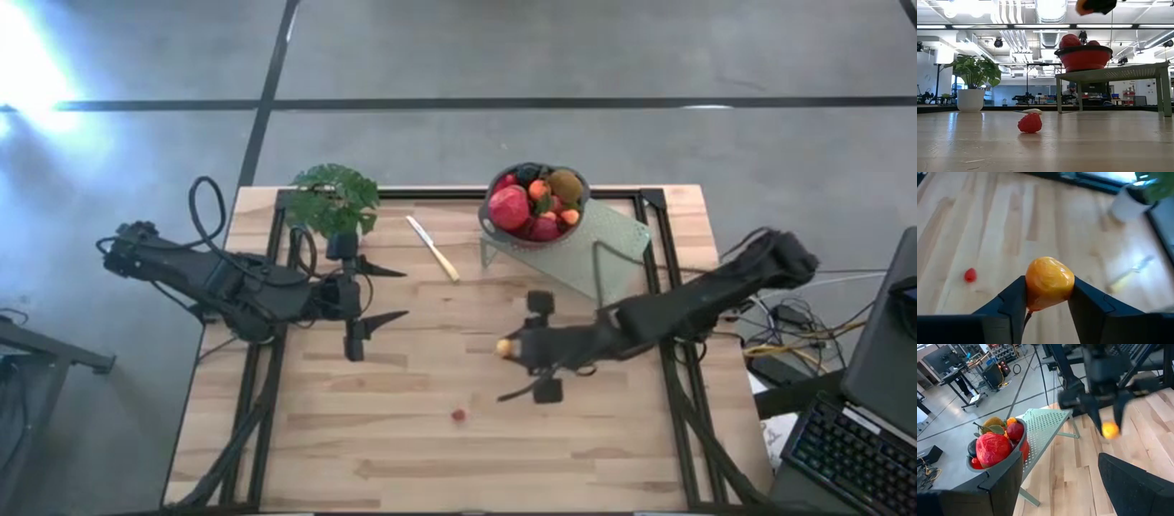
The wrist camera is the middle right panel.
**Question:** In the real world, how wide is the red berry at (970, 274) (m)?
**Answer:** About 0.024 meters.

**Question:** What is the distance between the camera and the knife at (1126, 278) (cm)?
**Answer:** I'd estimate 38.6 centimeters.

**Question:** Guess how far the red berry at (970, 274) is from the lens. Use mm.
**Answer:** Its depth is about 298 millimeters.

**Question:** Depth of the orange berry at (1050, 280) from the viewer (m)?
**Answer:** Approximately 0.083 meters.

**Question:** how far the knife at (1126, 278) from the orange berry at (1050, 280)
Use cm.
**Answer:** They're about 37.6 centimeters apart.

